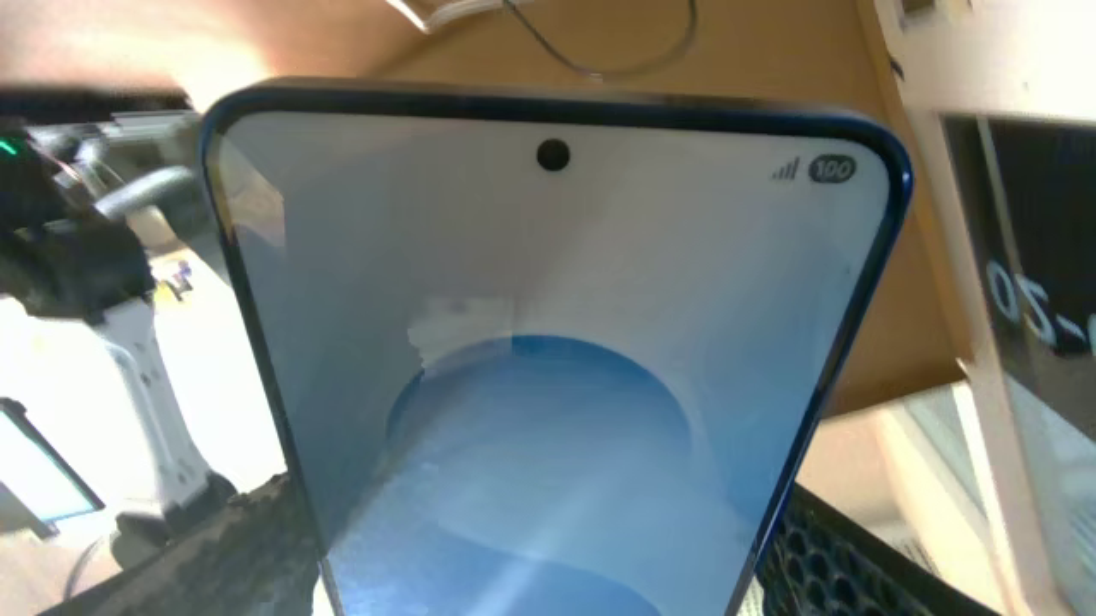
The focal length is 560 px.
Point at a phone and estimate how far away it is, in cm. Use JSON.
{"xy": [553, 281], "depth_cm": 6.5}
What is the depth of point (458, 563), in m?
0.092
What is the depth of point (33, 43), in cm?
37.2
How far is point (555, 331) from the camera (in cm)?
6.8
